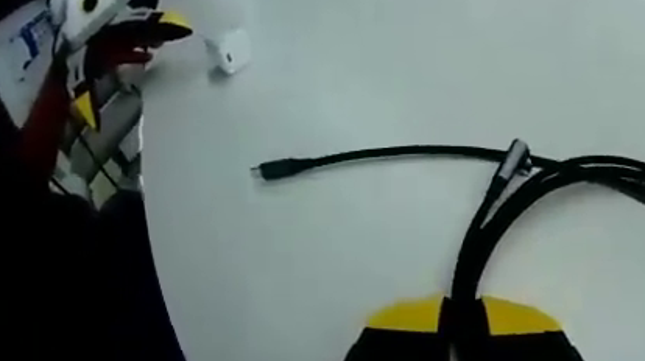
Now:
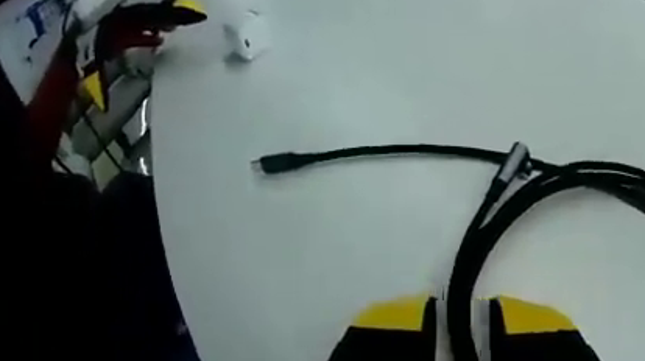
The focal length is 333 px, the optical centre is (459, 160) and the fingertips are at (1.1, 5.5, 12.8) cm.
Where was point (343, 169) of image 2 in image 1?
[340, 173]
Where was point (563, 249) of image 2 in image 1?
[561, 247]
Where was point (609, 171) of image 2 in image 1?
[612, 165]
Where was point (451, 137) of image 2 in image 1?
[447, 137]
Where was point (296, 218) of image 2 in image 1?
[293, 225]
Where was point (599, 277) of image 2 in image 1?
[599, 275]
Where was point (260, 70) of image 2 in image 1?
[247, 81]
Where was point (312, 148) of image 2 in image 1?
[310, 153]
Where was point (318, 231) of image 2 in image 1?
[312, 237]
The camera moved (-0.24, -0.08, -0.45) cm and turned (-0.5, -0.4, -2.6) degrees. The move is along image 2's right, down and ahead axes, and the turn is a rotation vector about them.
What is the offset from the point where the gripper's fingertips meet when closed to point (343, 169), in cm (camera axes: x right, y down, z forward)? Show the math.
Same point in image 1: (340, 173)
Lens distortion: small
Without the rotation = (340, 173) rotated by (0.5, 0.4, 2.6) degrees = (342, 165)
Parallax in y = 165 - 169 = -4 px, too small to triangulate
Depth by eye ≈ 17.2 cm
Right of the camera ≈ -6.3 cm
Down from the camera ≈ 0.5 cm
From the fingertips = (right, down, depth) - fingertips = (-6.3, 0.5, 17.2) - (1.1, 5.5, 12.8) = (-7.4, -5.0, 4.4) cm
Between the fingers? no
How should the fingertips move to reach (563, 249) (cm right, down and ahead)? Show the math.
Same point in image 1: (561, 247)
Lens distortion: small
Without the rotation = (561, 247) rotated by (0.5, 0.4, 2.6) degrees = (559, 249)
Parallax in x = 559 - 563 = -4 px, too small to triangulate
Depth by eye ≈ 14.3 cm
Right of the camera ≈ 4.7 cm
Down from the camera ≈ 4.1 cm
From the fingertips = (right, down, depth) - fingertips = (4.7, 4.1, 14.3) - (1.1, 5.5, 12.8) = (3.6, -1.4, 1.5) cm
Between the fingers? no
